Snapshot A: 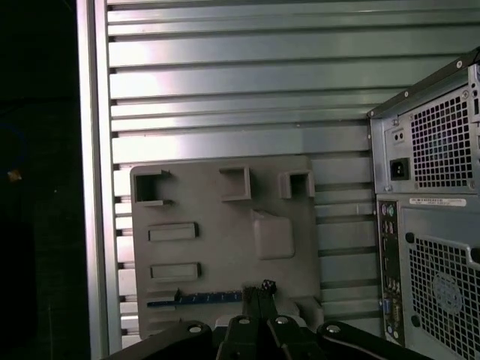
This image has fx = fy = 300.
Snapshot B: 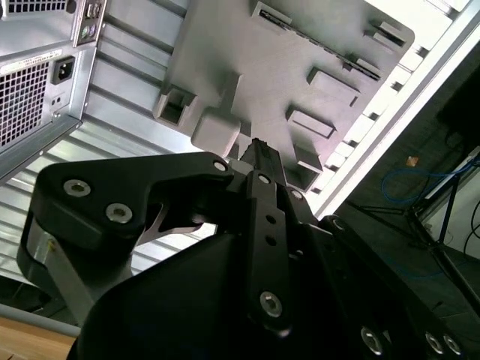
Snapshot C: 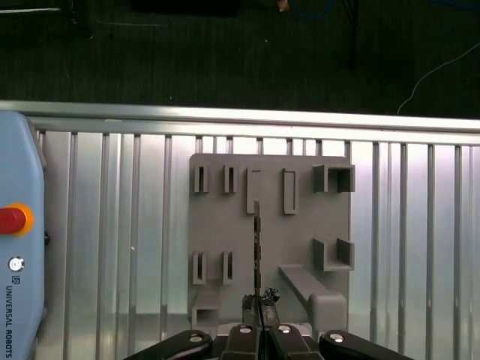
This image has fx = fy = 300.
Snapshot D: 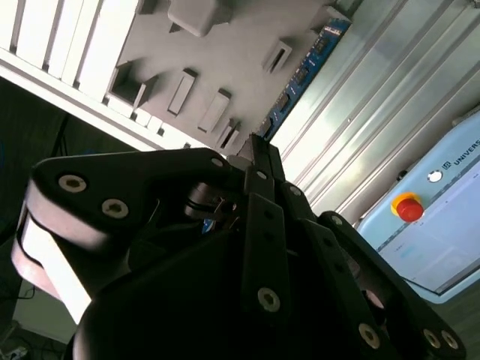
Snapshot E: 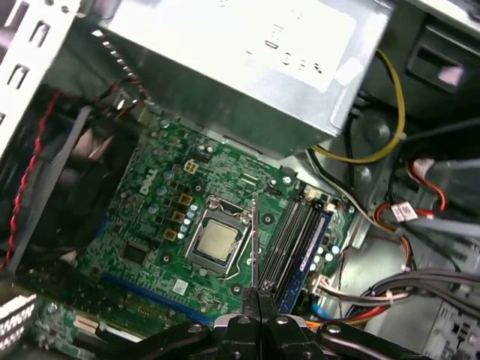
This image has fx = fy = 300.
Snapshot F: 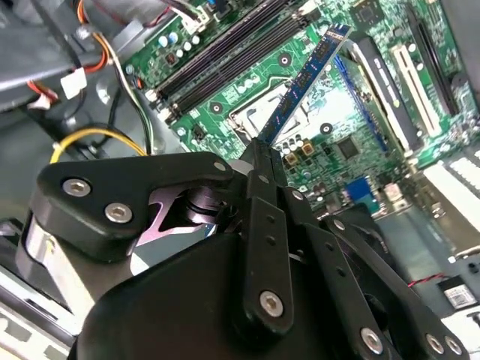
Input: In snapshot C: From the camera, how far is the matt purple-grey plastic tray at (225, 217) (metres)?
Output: Roughly 0.380 metres.
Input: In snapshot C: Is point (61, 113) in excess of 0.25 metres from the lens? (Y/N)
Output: Y
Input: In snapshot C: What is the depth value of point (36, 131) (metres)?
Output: About 0.371 metres.
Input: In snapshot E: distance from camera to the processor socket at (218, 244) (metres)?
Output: 0.287 metres, roughly.
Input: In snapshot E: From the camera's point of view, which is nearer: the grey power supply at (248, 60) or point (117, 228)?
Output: The grey power supply at (248, 60), it seems.
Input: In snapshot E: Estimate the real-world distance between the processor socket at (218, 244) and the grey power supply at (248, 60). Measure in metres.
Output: It comes to 0.182 metres.
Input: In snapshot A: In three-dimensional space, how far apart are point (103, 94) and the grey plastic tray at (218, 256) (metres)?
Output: ~0.242 metres
